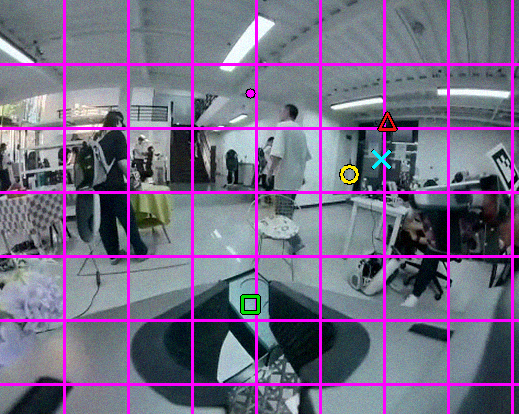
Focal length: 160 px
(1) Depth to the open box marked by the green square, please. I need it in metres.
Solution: roughly 0.39 meters
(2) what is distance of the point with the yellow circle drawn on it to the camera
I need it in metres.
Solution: roughly 4.86 meters
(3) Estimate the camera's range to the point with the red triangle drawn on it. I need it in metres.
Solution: roughly 3.79 meters
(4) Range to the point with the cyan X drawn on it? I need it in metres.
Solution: roughly 4.24 meters
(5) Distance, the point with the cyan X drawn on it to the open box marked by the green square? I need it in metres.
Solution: roughly 5.58 meters
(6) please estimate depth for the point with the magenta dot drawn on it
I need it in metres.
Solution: roughly 3.49 meters
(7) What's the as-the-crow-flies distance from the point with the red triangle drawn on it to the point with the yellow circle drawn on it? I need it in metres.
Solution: roughly 2.00 meters
